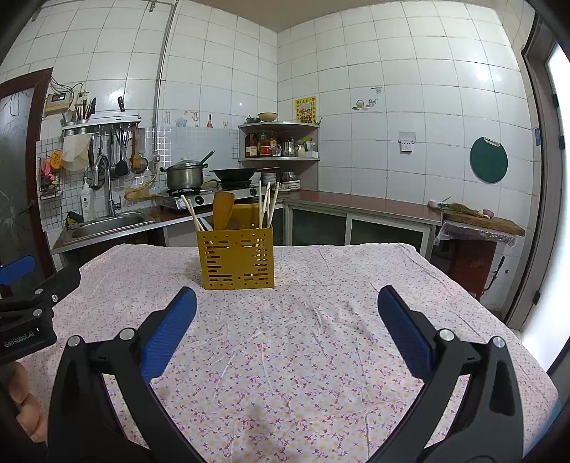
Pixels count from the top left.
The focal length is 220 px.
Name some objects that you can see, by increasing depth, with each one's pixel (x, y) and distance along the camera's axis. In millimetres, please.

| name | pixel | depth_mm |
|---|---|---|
| yellow utensil holder | [239, 259] | 430 |
| wooden spatula | [223, 203] | 461 |
| metal sink | [122, 222] | 1002 |
| gas stove | [170, 199] | 1138 |
| silver cooking pot | [186, 174] | 1199 |
| black frying pan | [243, 174] | 1526 |
| yellow bowl | [269, 116] | 1757 |
| metal kettle | [290, 148] | 1878 |

